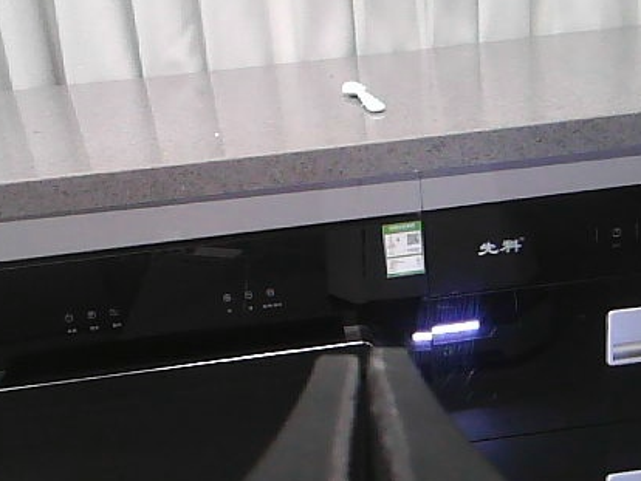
<question>Okay, how far behind pixel 265,314 does pixel 327,61 sit? Measure in meters.</question>
<answer>0.491m</answer>
<question>Checking: how far is pixel 428,198 from pixel 265,314? Measure in meters.</question>
<answer>0.230m</answer>
<question>hey which is further back, pixel 107,68 or pixel 395,313</question>
<answer>Pixel 107,68</answer>
<question>Looking at this photo, what's the depth of pixel 85,272? Measure in meters.</question>
<answer>0.860m</answer>
<question>Quick check: how far is pixel 327,61 from pixel 107,68? Measure in meters.</question>
<answer>0.399m</answer>
<question>How much distance separates the camera from pixel 634,167? Measure in meters.</question>
<answer>0.840m</answer>
<question>what depth is pixel 428,198 at
Measure in meters.</question>
<answer>0.846m</answer>
